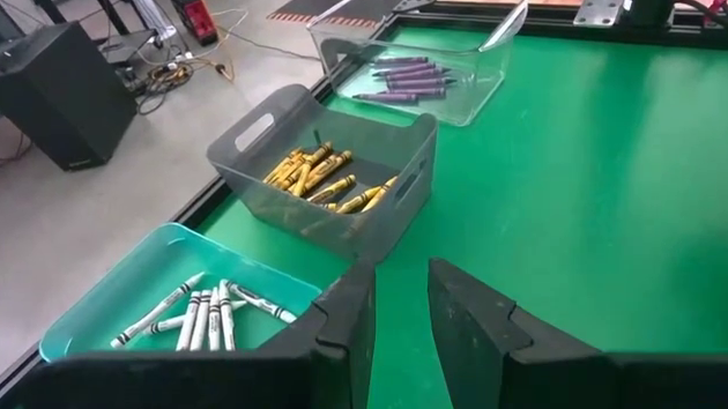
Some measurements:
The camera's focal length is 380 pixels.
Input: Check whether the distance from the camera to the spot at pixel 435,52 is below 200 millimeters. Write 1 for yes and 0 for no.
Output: 0
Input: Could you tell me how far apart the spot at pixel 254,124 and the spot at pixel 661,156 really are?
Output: roughly 418 millimeters
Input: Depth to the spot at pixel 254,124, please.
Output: The depth is 408 millimeters.
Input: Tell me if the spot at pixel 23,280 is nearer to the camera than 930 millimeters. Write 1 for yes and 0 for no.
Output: 0
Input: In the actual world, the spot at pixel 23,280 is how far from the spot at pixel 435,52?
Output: About 2076 millimeters.
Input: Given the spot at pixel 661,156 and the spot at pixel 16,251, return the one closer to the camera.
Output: It's the spot at pixel 661,156.
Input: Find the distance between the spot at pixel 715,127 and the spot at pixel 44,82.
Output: Somewhere around 2463 millimeters.
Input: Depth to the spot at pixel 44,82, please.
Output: Around 1832 millimeters.
